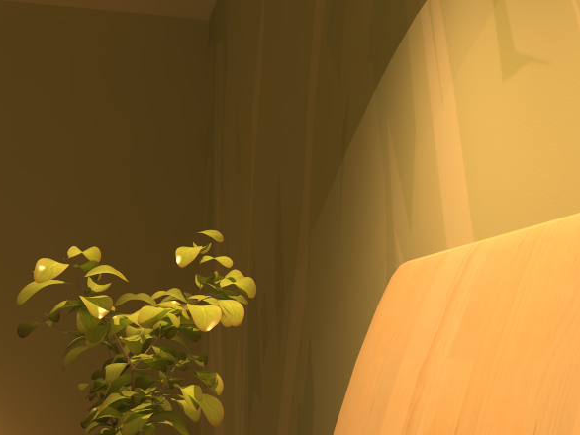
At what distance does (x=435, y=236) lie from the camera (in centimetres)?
143

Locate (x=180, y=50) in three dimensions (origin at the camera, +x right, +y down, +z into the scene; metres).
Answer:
(-0.54, -0.83, 4.33)

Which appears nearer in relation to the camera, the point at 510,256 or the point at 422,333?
the point at 510,256

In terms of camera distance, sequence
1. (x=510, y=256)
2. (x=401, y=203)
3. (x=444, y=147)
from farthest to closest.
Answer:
(x=401, y=203) > (x=444, y=147) > (x=510, y=256)

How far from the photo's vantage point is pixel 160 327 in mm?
1440

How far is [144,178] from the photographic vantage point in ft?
13.8

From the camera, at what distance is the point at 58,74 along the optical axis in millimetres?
4174

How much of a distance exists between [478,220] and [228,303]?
390 mm

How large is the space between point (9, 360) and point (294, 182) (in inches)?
82.8

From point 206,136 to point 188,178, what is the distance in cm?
22

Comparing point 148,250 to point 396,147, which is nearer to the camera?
point 396,147

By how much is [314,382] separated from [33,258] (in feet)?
7.43

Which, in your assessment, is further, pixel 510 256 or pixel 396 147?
pixel 396 147

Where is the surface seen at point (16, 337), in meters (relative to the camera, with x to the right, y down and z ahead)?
(-1.22, 0.53, 3.96)

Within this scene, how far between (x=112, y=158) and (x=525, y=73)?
3.24 metres

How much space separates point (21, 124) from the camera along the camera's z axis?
4102mm

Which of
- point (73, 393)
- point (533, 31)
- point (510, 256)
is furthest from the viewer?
point (73, 393)

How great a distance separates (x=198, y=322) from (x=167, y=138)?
307 centimetres

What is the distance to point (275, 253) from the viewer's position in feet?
8.59

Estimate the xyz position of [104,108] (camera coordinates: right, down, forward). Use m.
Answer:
(-0.89, -0.53, 4.20)

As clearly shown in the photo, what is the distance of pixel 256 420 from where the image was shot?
279cm

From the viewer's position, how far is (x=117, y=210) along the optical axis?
4144 millimetres

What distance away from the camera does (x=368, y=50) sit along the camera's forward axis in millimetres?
1811
